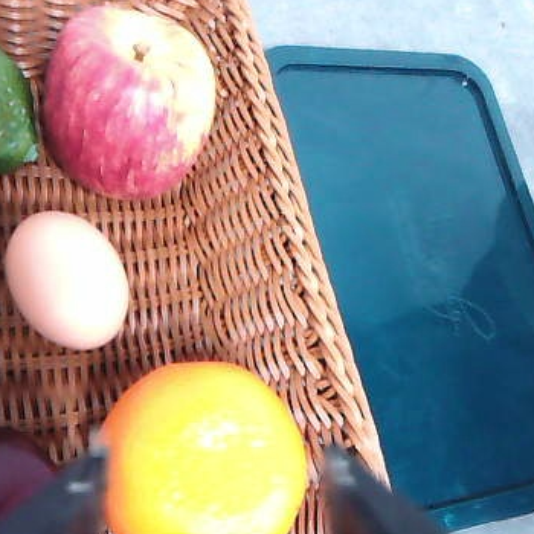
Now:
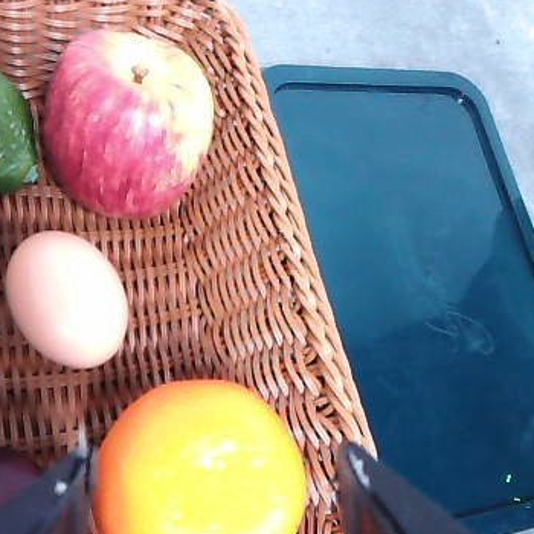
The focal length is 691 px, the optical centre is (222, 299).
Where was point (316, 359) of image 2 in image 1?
[317, 342]
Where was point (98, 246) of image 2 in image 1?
[98, 227]
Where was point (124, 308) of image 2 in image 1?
[124, 290]
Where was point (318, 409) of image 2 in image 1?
[319, 392]
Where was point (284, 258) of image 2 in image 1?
[286, 240]
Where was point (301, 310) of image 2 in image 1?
[303, 292]
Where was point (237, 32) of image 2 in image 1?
[240, 11]
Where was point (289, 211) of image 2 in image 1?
[291, 192]
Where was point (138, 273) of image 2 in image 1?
[138, 255]
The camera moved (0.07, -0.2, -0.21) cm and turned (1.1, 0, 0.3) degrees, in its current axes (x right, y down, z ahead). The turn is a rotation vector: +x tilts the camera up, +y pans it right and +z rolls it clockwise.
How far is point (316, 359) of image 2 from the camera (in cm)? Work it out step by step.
Same point in image 1: (317, 342)
Lens distortion: small
Corrected for the turn = (317, 342) rotated by (-1.1, 0, -0.3) degrees = (317, 355)
Shift in y = 355 - 359 = -4 px, too small to triangulate
Depth by eye ≈ 27.6 cm
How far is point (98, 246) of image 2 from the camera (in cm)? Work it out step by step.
Same point in image 1: (98, 227)
Lens distortion: small
Corrected for the turn = (98, 227) rotated by (-1.1, 0, -0.3) degrees = (98, 241)
Shift in y = 241 - 246 = -5 px, too small to triangulate
Depth by eye ≈ 32.1 cm
